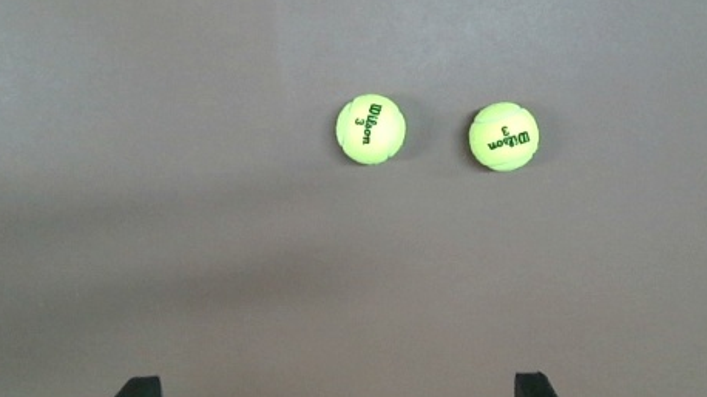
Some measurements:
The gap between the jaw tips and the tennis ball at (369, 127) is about 42 centimetres.
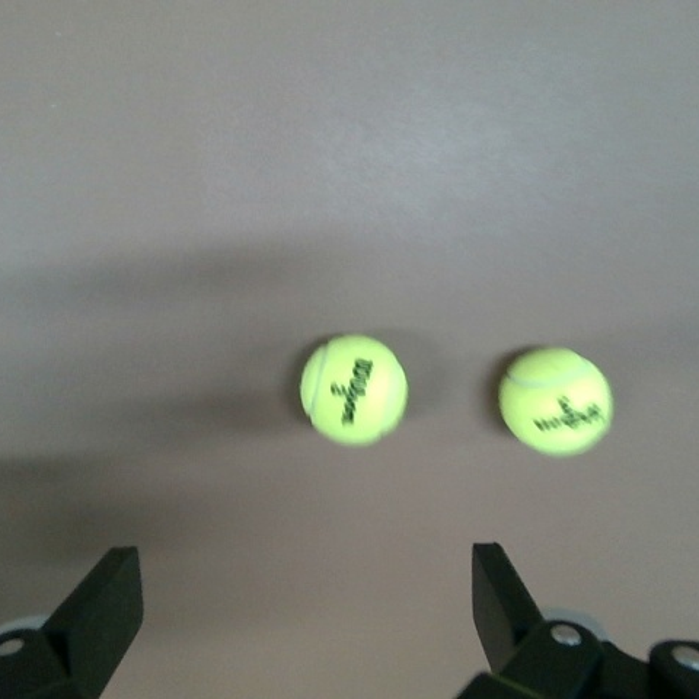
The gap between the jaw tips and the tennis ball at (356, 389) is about 18 centimetres.
